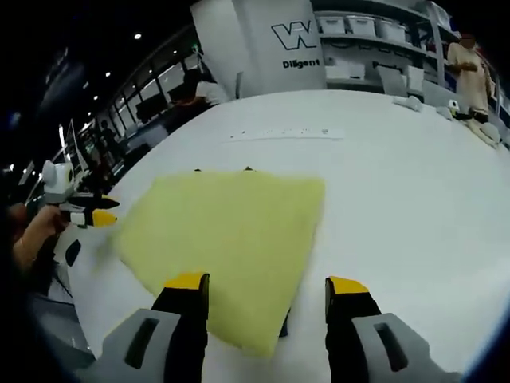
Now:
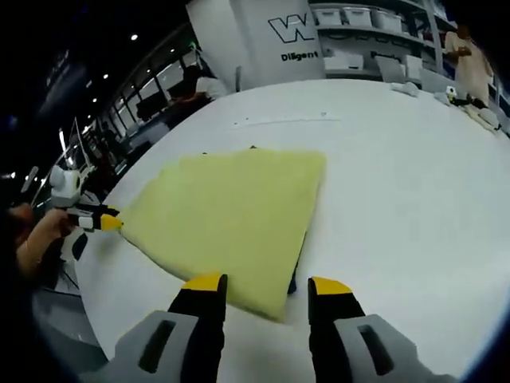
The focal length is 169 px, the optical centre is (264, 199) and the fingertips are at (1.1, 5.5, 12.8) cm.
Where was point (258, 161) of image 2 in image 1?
[254, 184]
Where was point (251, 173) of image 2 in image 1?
[245, 199]
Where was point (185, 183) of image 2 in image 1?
[176, 202]
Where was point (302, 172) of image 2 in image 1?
[300, 200]
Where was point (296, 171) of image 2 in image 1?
[293, 201]
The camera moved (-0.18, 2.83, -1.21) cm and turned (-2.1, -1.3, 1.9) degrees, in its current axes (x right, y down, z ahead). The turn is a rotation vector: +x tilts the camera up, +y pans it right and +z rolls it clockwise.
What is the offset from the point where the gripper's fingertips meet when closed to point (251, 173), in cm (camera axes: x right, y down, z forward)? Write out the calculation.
Same point in image 1: (245, 199)
Lens distortion: small
With the camera's turn undone = (245, 199) rotated by (2.1, 1.3, -1.9) degrees = (249, 193)
Parallax in y = 193 - 173 = 20 px
Pixels from centre = 193 - 199 = -6 px
Depth = (focal length * move down - pixels from centre * move ahead) / parallax = (169 * 2.83 - (-6) * (-1.21)) / 20 = (478.27 - 7.26) / 20 = 471.01 / 20 = 23.6 cm
Right of the camera = (x - centre x) * depth / focal length = (251 - 264) * 23.6 / 169 = -1.8 cm
Down from the camera = (y - centre y) * depth / focal length = (173 - 199) * 23.6 / 169 = -3.6 cm
From the fingertips = (right, down, depth) - fingertips = (-1.8, -3.6, 23.6) - (1.1, 5.5, 12.8) = (-2.9, -9.1, 10.8) cm
Between the fingers? no
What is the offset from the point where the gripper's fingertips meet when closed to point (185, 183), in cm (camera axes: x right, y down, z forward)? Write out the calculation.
Same point in image 1: (176, 202)
Lens distortion: too large to triangulate
Depth ~ 27.5 cm
Right of the camera ~ -14.1 cm
Down from the camera ~ -3.0 cm
From the fingertips = (right, down, depth) - fingertips = (-14.1, -3.0, 27.5) - (1.1, 5.5, 12.8) = (-15.2, -8.5, 14.7) cm
Between the fingers? no
